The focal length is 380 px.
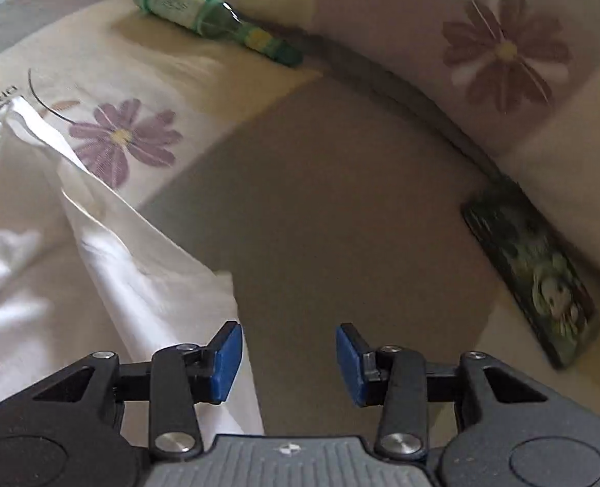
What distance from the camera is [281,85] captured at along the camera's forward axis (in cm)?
34.5

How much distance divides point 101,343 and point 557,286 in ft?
1.102

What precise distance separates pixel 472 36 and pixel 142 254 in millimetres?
296

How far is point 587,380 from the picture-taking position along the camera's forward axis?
23.2 centimetres

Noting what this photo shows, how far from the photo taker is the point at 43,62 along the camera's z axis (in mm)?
331

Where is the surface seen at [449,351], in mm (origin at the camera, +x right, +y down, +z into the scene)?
(99, 71, 232)

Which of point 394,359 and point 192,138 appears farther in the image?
point 192,138

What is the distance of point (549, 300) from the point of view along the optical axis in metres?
0.257

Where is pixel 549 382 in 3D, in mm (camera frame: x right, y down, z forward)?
(187, 104, 230)

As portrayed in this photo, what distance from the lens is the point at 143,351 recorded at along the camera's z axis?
180mm

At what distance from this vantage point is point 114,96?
1.035 ft

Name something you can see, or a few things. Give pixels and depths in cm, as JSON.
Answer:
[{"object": "phone", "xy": [535, 281], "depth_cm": 26.3}]

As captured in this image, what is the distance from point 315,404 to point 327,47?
0.336m

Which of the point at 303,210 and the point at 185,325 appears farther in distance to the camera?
the point at 303,210

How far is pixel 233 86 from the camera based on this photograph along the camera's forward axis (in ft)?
1.106

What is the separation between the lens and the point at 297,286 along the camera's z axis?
0.241 meters

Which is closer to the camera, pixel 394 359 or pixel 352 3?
pixel 394 359

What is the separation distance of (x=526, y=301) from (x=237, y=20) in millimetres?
392
